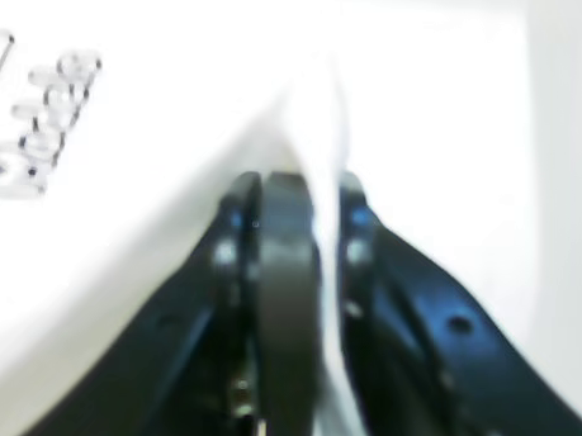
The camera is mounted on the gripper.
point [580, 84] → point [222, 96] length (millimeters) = 184
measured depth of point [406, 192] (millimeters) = 316
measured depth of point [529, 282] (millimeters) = 279
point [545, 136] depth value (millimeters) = 326
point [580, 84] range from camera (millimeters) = 345
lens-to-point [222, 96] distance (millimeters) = 372
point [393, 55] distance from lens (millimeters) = 375
